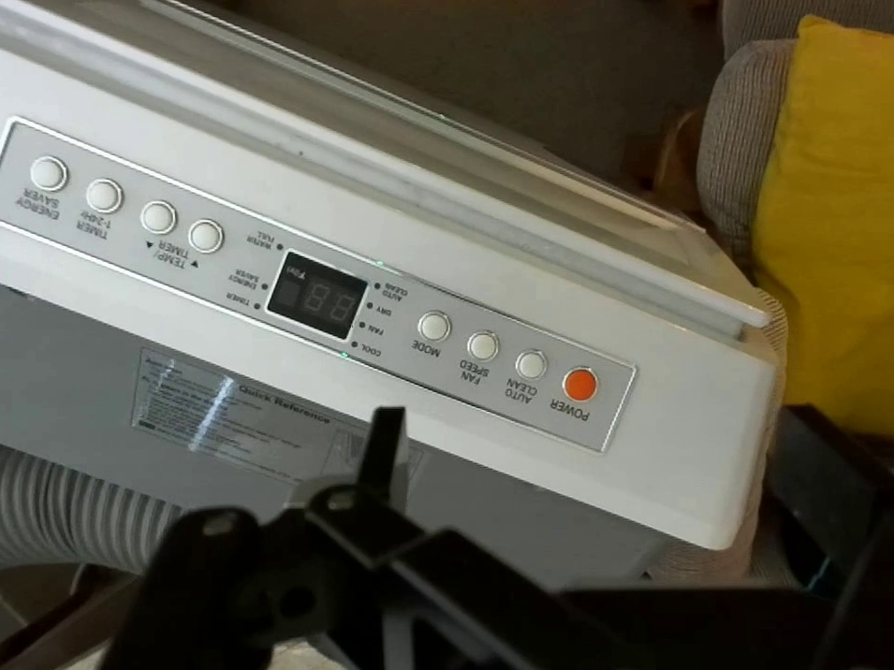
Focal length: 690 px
Query: Determine the physical width of the dark display.
a) 1.9cm
b) 4.1cm
Result: b
Query: Tell me the distance between the camera and the dark display.
a) 33.1cm
b) 19.9cm
Result: a
Query: Please report the distance between the lens and the red button.
a) 34.5cm
b) 66.1cm
Result: a
